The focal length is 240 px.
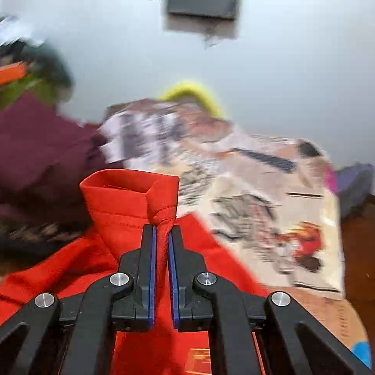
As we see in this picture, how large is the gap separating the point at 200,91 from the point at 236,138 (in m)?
0.718

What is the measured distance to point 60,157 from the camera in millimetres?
244

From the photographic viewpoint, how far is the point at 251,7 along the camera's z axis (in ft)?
3.043

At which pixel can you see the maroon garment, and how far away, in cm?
(20, 157), 23.1 cm

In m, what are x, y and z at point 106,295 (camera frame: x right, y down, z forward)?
(-0.025, 0.036, 0.068)

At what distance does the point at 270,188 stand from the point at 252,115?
2.694ft

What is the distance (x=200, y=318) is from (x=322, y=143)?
4.990 ft

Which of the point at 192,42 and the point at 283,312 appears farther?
the point at 192,42

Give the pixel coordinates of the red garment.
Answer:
(126, 211)

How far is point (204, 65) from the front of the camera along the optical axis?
1.182 metres

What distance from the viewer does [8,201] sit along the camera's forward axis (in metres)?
0.241

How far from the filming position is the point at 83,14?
1.050 meters

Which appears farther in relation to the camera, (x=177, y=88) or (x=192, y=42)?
(x=177, y=88)

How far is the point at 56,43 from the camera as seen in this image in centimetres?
117.1

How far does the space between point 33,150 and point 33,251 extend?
0.162 metres

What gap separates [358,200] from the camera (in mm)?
1121

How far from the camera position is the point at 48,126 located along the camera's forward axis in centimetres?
32.6

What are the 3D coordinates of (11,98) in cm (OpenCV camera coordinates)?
(-105.1, -53.5, 105.6)

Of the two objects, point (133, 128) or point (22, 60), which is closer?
point (133, 128)
